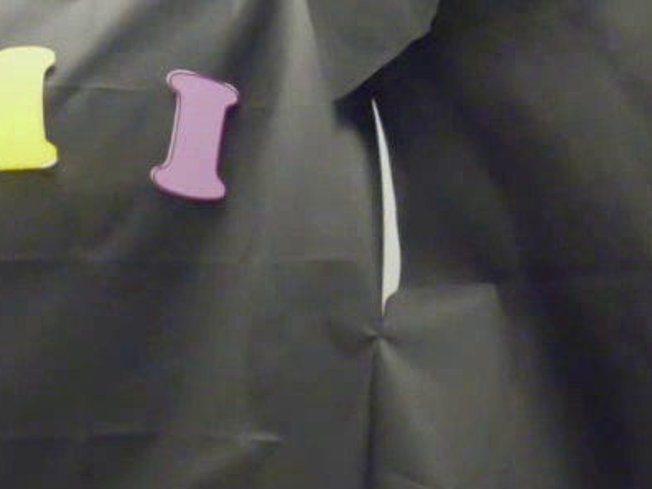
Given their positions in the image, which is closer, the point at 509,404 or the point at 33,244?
the point at 509,404

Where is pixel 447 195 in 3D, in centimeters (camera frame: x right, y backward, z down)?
(21.3, -88.3, -10.2)

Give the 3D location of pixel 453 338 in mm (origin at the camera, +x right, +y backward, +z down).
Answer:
(209, -813, 150)

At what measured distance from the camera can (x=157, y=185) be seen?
3.301ft

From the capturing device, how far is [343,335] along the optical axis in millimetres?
964

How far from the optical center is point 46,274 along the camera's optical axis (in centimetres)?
91.0

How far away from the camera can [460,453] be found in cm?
71.6

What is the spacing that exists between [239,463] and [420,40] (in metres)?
0.99

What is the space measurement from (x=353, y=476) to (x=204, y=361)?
39.0 centimetres

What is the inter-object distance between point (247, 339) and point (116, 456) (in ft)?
1.27

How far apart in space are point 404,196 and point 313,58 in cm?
38.8

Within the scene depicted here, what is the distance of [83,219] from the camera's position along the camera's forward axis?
94.6 centimetres

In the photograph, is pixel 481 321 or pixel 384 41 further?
pixel 384 41

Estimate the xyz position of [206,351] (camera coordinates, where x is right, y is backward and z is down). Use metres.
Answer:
(-0.234, -1.005, 0.242)

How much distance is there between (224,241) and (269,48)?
1.685ft

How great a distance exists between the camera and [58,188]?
0.94m

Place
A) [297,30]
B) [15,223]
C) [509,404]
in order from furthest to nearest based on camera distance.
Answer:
1. [297,30]
2. [15,223]
3. [509,404]

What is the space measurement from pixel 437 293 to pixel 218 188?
47.8 cm

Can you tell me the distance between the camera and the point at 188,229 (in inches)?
40.56

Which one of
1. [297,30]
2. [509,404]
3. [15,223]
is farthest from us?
[297,30]

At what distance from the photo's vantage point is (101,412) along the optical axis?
92.5cm

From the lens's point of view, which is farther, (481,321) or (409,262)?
(409,262)

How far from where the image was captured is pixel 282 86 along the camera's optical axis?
3.600 ft
